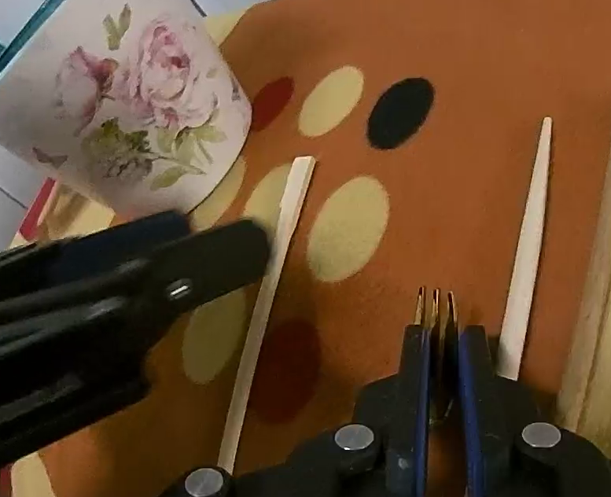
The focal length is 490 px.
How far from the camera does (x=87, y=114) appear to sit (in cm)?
17.1

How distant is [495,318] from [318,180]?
0.093 meters

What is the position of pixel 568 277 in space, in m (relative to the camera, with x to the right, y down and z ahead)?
(0.070, 0.009, 0.117)

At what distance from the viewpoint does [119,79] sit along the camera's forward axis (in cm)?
17.0

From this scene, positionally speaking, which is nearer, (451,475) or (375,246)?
(451,475)

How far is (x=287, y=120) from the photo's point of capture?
221mm

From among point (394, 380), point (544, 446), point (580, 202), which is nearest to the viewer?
point (544, 446)

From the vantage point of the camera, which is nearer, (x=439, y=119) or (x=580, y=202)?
(x=580, y=202)

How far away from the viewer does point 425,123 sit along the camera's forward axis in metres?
0.173

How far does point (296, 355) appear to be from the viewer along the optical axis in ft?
0.513

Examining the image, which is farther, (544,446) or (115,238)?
(115,238)

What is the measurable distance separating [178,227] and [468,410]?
0.425ft

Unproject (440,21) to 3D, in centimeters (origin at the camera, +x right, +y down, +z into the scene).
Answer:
(5.8, -10.5, 20.0)

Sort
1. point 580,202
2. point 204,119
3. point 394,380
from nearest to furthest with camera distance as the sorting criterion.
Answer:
1. point 394,380
2. point 580,202
3. point 204,119

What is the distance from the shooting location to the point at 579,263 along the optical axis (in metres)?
0.117

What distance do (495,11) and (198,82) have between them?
0.441 ft

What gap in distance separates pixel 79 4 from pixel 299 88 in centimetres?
11.8

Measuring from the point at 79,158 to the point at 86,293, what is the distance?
4.35 inches

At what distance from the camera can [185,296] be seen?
0.124 metres

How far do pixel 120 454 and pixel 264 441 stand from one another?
80mm

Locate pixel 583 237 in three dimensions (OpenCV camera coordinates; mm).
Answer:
(77, -3, 119)

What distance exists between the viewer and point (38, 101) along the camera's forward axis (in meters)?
0.158

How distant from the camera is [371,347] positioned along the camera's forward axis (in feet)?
0.467
